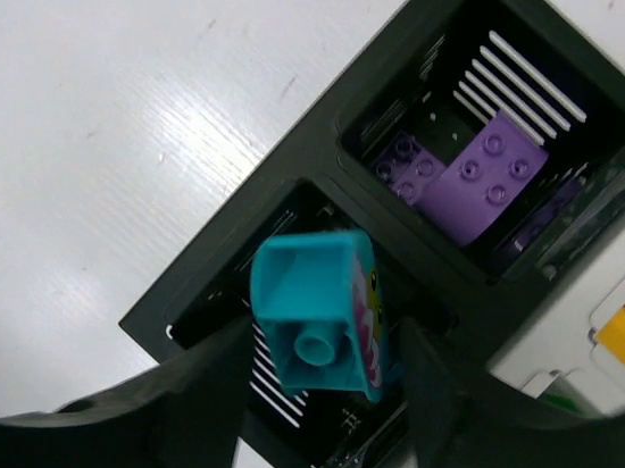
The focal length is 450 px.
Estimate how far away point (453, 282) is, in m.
0.159
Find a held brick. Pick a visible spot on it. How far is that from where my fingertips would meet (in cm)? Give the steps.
Where the fingertips would meet: pixel (326, 326), depth: about 14.9 cm
Held brick: pixel (317, 312), depth: about 12.7 cm
Forward = object depth - fingertip depth = 12.7 - 14.9 = -2.2 cm
Right of the fingertips: about -0.2 cm
Down from the fingertips: about -0.7 cm
Distance = sqrt(forward^2 + right^2 + down^2) = sqrt((-2.2)^2 + (-0.2)^2 + (-0.7)^2) = 2.3 cm
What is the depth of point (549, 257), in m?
0.158
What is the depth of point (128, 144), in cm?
28.9
